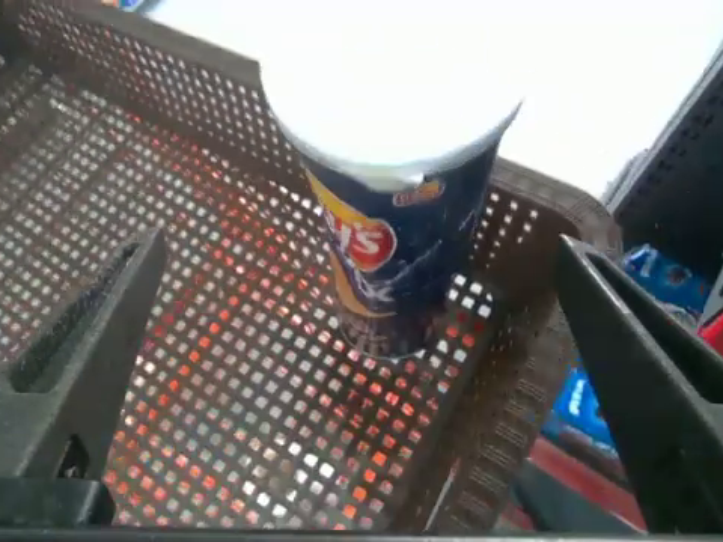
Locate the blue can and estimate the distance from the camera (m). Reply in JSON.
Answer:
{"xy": [398, 226], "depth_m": 0.140}

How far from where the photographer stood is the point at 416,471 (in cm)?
28.0

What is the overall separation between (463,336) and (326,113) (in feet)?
0.728

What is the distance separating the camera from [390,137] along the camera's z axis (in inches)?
4.46

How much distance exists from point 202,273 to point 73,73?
0.236 meters

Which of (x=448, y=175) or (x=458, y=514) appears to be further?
(x=458, y=514)

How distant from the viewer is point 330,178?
124mm

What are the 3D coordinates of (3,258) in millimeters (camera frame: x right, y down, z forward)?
(-276, -10, 353)

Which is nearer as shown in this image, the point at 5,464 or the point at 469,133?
the point at 5,464

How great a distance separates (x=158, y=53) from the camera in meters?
0.329

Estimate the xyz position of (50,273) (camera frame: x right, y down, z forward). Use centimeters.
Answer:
(-23.2, 0.2, 34.5)

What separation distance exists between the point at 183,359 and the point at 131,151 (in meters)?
0.185

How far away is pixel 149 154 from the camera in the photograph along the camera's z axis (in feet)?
1.253

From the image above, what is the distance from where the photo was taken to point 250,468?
0.283 m

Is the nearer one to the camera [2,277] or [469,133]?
[469,133]

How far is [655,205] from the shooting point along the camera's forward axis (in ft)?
1.989

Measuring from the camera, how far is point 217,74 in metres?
0.314
